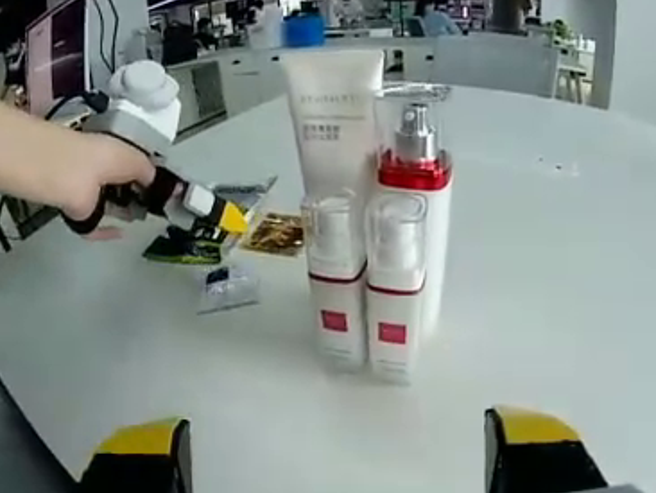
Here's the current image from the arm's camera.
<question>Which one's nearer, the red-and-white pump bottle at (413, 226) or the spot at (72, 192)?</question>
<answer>the red-and-white pump bottle at (413, 226)</answer>
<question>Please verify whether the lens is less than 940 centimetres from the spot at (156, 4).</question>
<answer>yep</answer>
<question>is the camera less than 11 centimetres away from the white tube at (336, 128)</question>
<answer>nope</answer>
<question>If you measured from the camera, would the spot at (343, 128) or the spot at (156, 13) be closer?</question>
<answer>the spot at (343, 128)</answer>
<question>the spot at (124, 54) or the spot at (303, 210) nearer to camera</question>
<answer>the spot at (303, 210)</answer>
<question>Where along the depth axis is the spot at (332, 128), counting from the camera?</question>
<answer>roughly 20.4 centimetres</answer>
